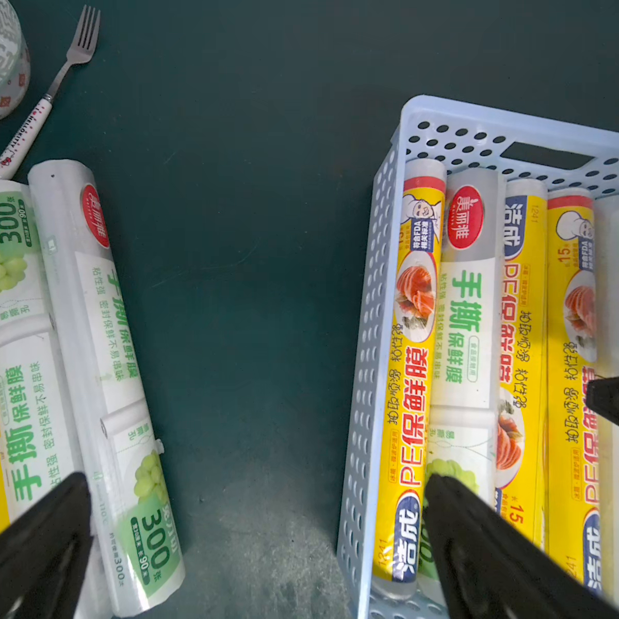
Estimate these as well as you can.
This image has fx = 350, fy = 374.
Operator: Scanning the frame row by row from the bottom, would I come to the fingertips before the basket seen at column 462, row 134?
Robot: Yes.
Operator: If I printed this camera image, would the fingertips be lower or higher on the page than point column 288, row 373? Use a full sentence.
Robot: In the camera image, the fingertips appear lower than point column 288, row 373.
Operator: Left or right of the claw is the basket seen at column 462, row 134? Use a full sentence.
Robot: Measured against the claw, the basket lies right.
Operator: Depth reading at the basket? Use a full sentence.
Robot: The image puts the basket at a depth of 27.0 centimetres.
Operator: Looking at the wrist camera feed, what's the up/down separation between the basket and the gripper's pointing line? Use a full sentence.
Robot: In gripper coordinates, the vertical delta from the gripper's pointing axis to the basket is 7.6 centimetres up.
